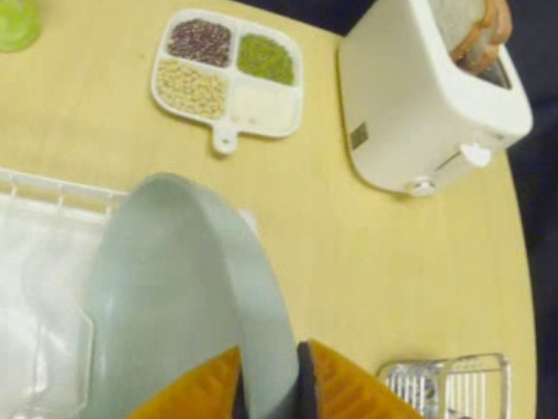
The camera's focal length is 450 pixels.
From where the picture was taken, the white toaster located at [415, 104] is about 366 mm away.
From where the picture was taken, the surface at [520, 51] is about 664 mm away.
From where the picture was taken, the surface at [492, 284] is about 492 mm away.
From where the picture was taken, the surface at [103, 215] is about 352 mm away.
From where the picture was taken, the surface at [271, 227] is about 421 mm away.
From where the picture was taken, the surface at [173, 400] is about 113 mm away.
